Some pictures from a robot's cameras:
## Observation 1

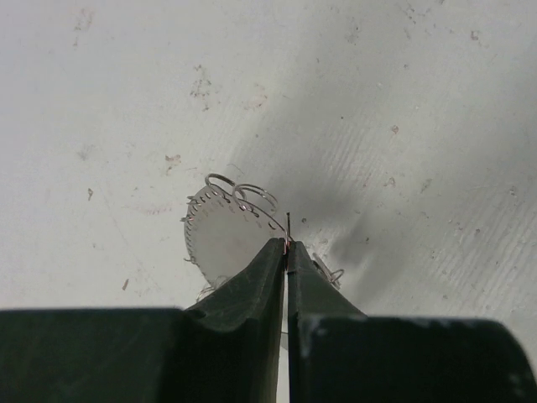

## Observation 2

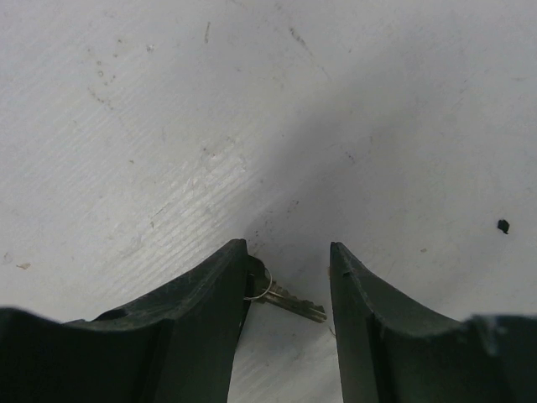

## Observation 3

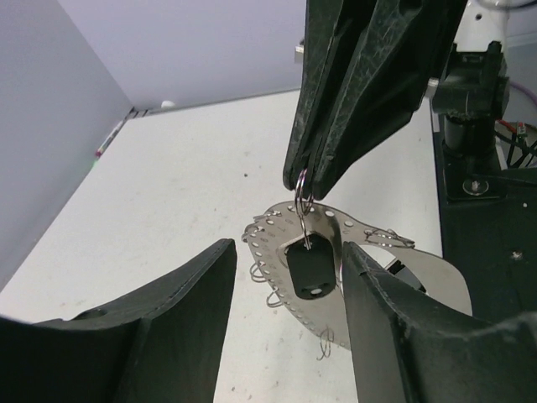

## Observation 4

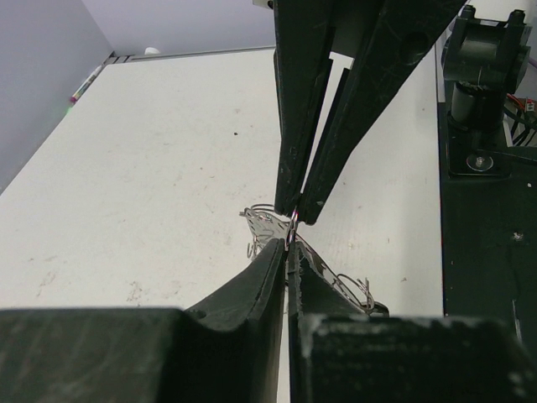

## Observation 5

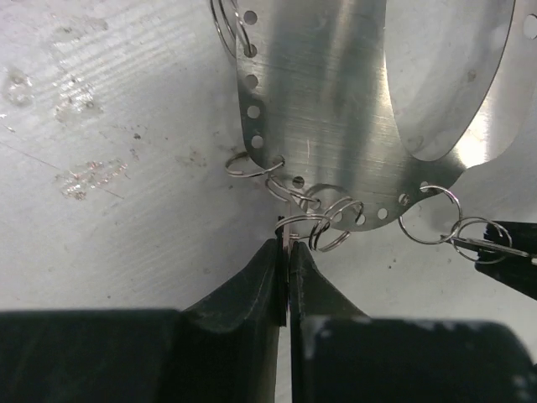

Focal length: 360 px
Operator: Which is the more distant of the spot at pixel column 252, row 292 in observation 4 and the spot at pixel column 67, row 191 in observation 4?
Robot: The spot at pixel column 67, row 191 in observation 4
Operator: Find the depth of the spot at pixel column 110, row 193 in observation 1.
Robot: 349 millimeters
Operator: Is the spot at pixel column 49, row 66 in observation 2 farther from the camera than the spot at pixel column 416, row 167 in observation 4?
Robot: No
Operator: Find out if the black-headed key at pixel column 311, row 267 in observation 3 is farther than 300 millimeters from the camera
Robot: No
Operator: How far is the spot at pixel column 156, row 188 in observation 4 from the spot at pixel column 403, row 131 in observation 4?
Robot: 371 millimeters
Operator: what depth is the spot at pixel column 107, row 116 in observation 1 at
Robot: 345 millimeters
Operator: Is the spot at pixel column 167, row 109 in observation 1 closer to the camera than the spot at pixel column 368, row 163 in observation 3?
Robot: Yes
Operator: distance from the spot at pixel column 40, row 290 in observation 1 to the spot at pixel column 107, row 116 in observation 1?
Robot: 195 millimeters
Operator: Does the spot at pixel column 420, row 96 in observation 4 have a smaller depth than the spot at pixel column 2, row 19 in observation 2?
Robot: No
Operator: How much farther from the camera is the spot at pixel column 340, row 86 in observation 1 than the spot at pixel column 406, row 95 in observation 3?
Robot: 94 millimeters
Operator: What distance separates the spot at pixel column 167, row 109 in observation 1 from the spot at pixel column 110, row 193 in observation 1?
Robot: 96 millimeters
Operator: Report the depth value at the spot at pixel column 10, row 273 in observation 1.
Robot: 405 millimeters
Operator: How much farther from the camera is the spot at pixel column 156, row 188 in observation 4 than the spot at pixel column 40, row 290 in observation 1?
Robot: 170 millimeters
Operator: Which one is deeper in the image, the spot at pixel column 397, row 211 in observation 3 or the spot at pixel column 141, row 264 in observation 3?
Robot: The spot at pixel column 141, row 264 in observation 3
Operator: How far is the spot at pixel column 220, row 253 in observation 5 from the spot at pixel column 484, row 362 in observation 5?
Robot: 124 millimeters
